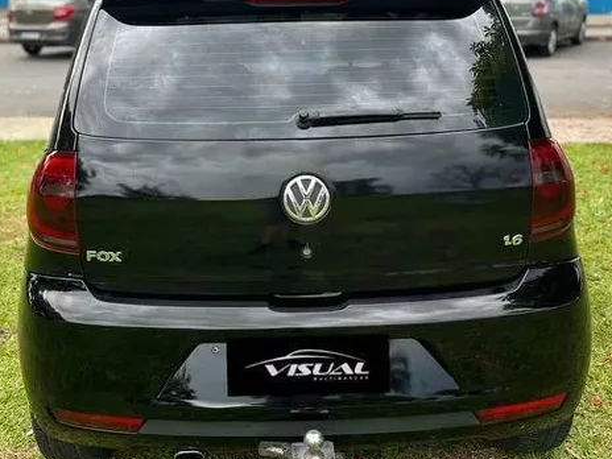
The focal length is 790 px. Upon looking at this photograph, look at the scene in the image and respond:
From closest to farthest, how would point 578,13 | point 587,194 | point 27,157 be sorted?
1. point 587,194
2. point 27,157
3. point 578,13

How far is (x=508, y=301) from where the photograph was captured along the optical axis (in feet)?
7.51

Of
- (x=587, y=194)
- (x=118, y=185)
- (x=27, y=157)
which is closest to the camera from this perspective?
(x=118, y=185)

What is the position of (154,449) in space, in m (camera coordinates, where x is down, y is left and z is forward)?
(0.64, 0.44, 2.34)

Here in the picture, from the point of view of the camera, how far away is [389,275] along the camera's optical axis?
2.24 metres

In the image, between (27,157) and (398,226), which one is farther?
(27,157)

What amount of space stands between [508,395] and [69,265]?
4.32ft

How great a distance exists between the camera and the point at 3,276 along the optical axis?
172 inches

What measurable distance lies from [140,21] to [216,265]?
2.59ft

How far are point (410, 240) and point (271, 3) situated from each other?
0.83 m

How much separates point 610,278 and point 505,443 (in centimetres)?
192

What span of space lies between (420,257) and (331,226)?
0.27 m

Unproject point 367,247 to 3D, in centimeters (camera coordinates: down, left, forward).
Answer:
(5, -17, 221)

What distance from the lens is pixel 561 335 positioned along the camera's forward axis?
235 centimetres

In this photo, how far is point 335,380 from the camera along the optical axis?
2263 millimetres

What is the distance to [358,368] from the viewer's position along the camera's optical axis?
2.25m

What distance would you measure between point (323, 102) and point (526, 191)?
63 cm

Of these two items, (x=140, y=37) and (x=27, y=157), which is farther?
(x=27, y=157)

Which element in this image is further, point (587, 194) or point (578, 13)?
point (578, 13)

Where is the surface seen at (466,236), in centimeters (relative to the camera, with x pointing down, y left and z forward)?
(2, -45, 225)

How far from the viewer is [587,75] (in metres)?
12.7

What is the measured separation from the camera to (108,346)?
221 centimetres

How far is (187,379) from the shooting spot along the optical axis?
2.21 m
